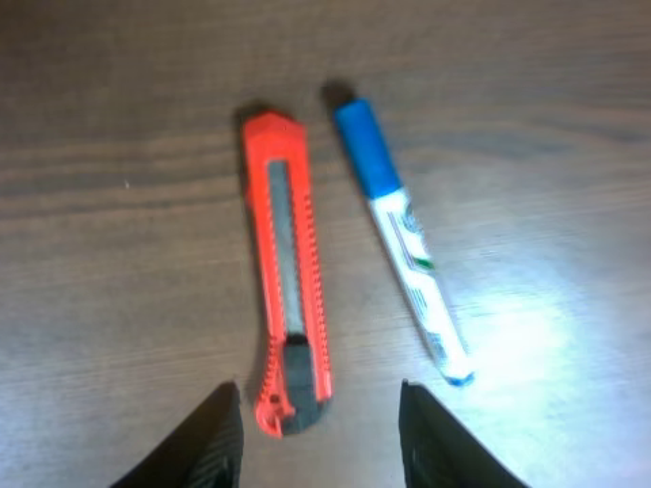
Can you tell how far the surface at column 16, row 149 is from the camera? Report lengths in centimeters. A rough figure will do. About 17 centimeters.
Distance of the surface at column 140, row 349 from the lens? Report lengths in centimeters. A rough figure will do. It's 20 centimeters away.
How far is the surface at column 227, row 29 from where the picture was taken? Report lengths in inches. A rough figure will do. About 7 inches from the camera.
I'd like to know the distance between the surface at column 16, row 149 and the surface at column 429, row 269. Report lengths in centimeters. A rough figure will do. My estimate is 18 centimeters.
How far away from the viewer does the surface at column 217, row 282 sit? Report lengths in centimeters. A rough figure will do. Looks like 20 centimeters.
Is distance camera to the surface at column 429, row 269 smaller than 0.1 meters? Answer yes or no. no
